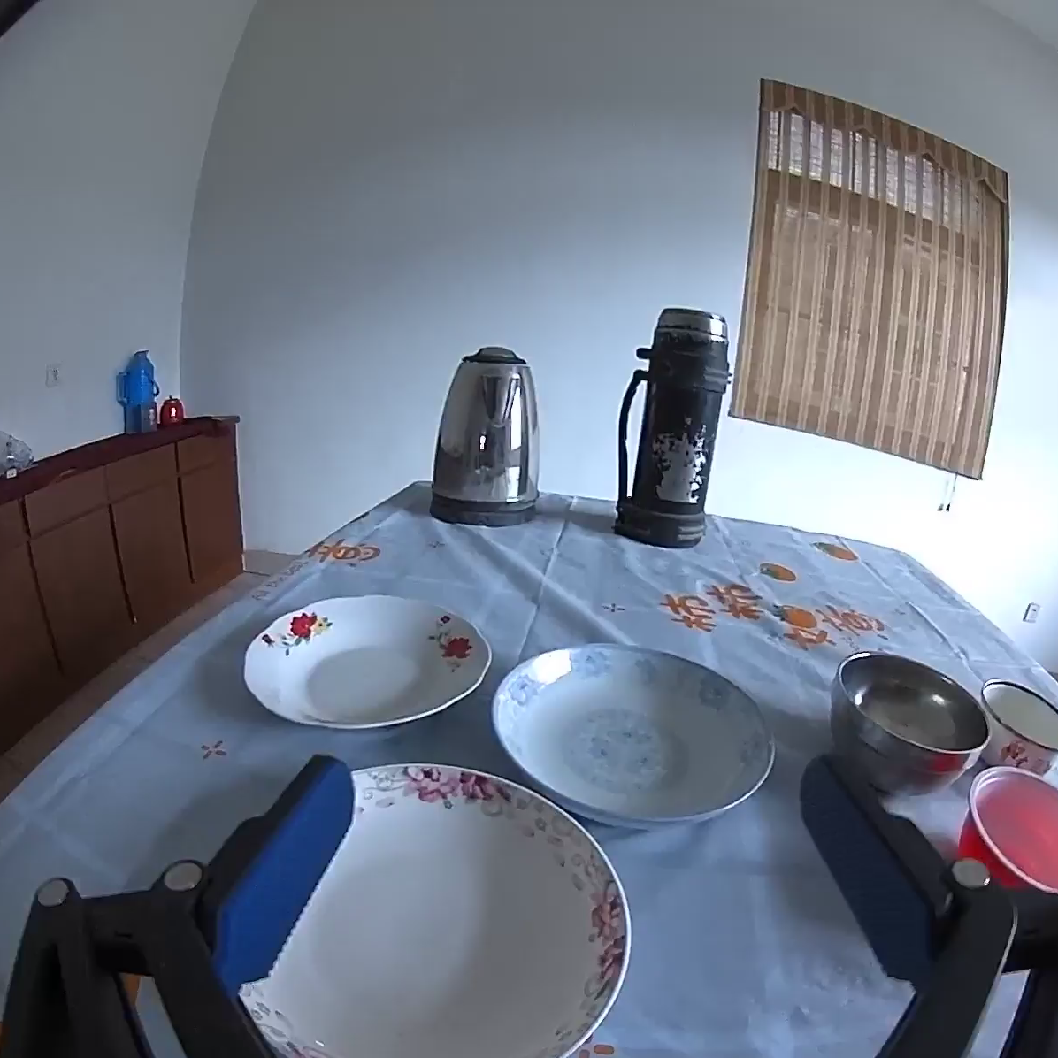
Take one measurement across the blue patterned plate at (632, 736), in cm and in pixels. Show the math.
True size ≈ 17.3 cm
Opposite edges: (493, 713), (772, 760)
Size in pixels = √((772 - 493)² + (760 - 713)²) = 283 px
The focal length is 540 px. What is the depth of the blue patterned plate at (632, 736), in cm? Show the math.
Depth = focal length × true size / size in pixels = 540 × 17.3 / 283 = 33.0 cm
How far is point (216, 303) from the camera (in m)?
1.852
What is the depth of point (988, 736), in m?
0.281
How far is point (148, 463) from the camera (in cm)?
157.5
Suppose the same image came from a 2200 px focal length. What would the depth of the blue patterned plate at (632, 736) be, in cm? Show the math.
Depth = focal length × true size / size in pixels = 2200 × 17.3 / 283 = 134.5 cm
